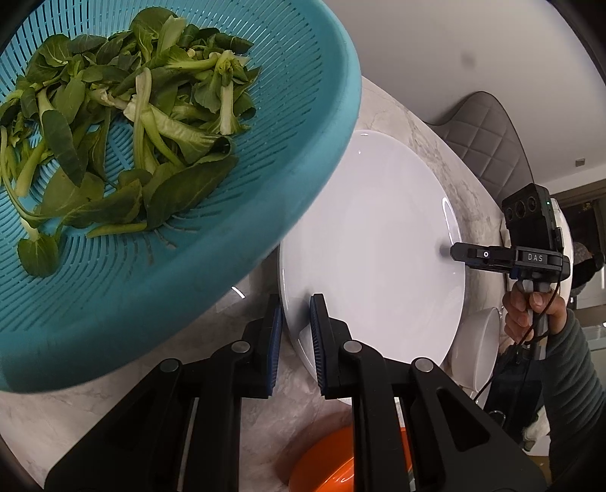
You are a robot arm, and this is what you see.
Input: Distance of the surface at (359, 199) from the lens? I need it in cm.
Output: 16.4 cm
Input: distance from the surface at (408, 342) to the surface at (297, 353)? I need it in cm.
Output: 10.4 cm
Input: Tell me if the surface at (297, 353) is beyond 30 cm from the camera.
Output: No
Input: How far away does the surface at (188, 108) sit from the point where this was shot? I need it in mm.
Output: 95 mm
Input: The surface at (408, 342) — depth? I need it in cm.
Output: 16.9 cm
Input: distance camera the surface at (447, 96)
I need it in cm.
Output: 55.1 cm
